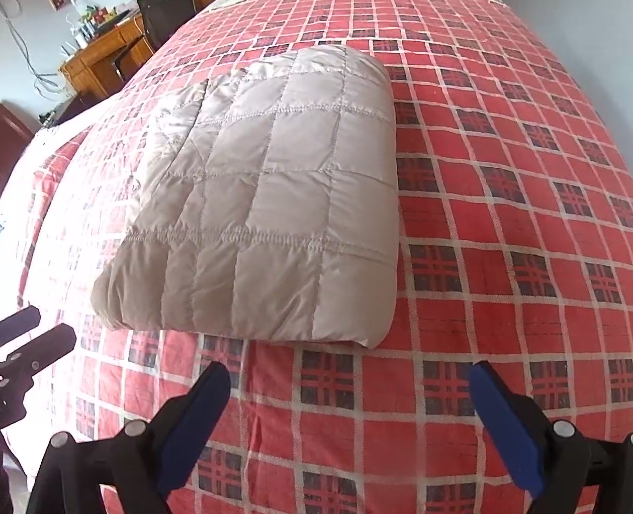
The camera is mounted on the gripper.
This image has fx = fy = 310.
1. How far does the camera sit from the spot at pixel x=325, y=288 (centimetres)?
About 17.0 cm from the camera.
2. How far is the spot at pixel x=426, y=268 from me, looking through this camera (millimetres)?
It's 230 mm away.
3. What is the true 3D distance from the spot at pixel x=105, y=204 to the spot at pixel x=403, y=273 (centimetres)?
The distance is about 42.0 cm.
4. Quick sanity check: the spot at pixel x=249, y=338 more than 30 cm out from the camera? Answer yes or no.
No
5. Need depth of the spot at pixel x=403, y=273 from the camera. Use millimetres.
Looks like 232 mm.
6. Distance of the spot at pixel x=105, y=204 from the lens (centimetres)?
Roughly 37.8 cm from the viewpoint.
